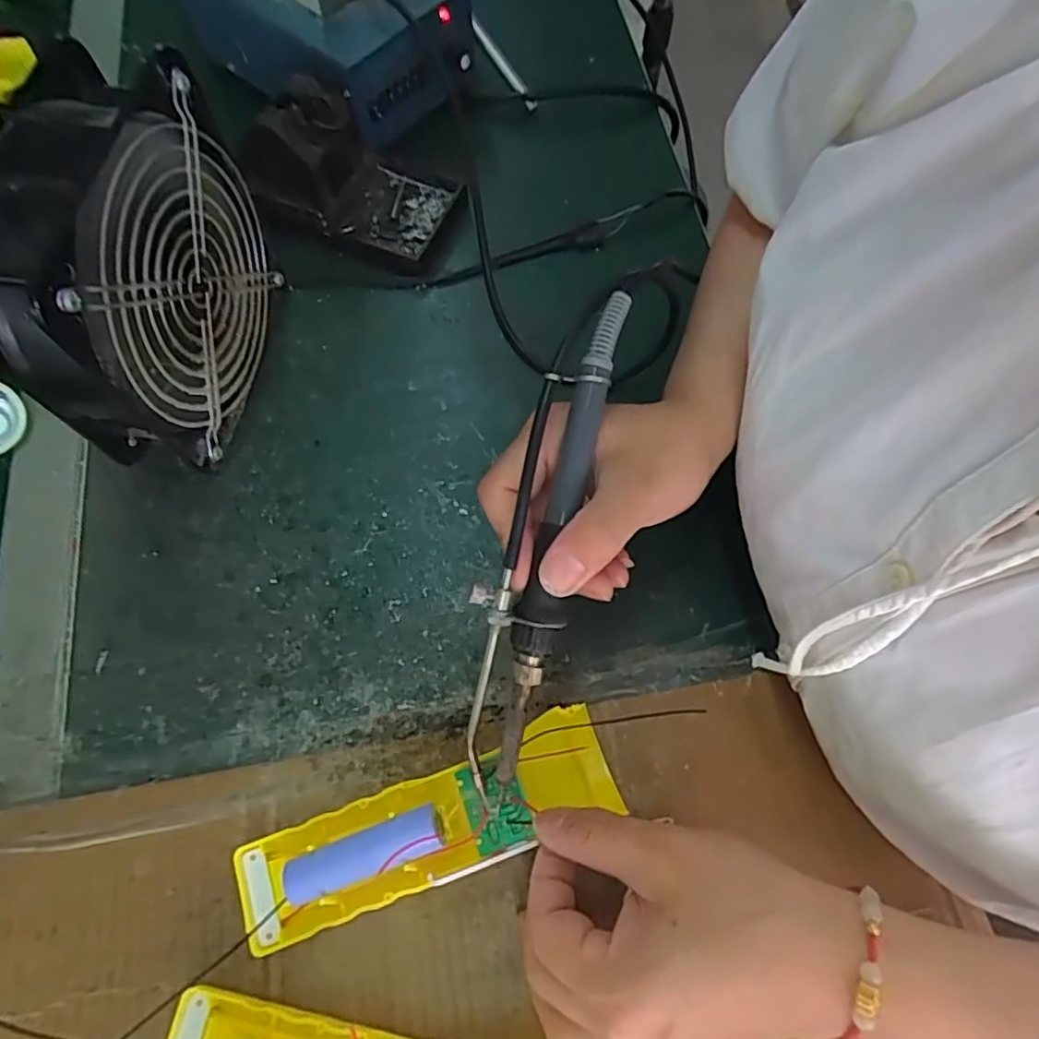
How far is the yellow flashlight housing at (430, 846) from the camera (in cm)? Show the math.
Opposite edges: (241, 901), (604, 754)
Real size across the view ≈ 16.2 cm
Apparent size = sqrt((604 - 241)^2 + (901 - 754)^2) = 392 px
Focal length ≈ 640 px
Distance = focal length * real size / apparent size = 640 * 16.2 / 392 = 26.4 cm
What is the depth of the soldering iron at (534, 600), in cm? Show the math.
Opposite edges: (613, 293), (502, 789)
Real size across the view ≈ 20.3 cm
Apparent size = sqrt((613 - 502)^2 + (789 - 293)^2) = 508 px
Distance = focal length * real size / apparent size = 640 * 20.3 / 508 = 25.6 cm
